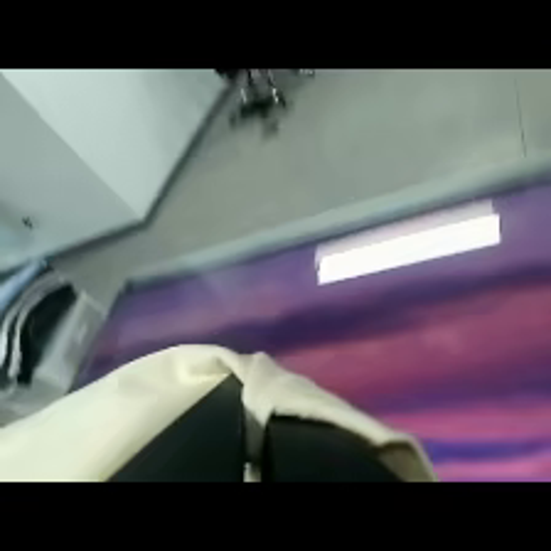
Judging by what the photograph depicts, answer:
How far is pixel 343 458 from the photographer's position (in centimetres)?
10.7

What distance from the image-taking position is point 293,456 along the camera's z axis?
10.8cm

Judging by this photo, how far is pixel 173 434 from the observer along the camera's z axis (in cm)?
11.7

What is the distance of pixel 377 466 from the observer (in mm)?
104

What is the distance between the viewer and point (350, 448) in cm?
11.1

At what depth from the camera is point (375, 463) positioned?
0.10 m

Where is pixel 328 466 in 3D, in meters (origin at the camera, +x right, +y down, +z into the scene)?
(0.016, 0.029, 0.104)

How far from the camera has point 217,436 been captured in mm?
117

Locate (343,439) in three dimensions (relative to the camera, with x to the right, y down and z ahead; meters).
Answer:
(0.021, 0.027, 0.115)

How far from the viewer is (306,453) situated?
0.358ft

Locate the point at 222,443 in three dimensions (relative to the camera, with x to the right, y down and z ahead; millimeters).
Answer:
(-3, 28, 114)

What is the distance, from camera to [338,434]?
0.386ft
